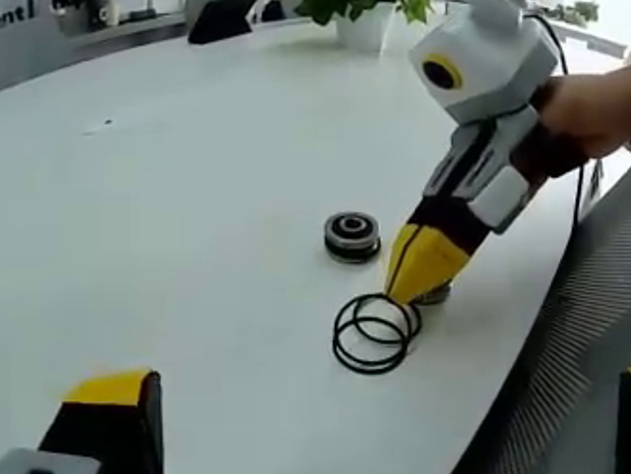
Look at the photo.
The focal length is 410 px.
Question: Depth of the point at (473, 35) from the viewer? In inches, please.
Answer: Somewhere near 7.5 in.

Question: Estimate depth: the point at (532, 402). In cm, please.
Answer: Close to 20.6 cm.

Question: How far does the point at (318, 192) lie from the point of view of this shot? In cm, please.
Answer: Maybe 38.1 cm.

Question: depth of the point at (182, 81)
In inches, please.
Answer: That's 27.6 in.

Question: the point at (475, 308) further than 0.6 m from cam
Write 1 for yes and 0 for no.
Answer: 0

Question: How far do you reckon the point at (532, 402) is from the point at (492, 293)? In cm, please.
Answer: The distance is about 8.9 cm.

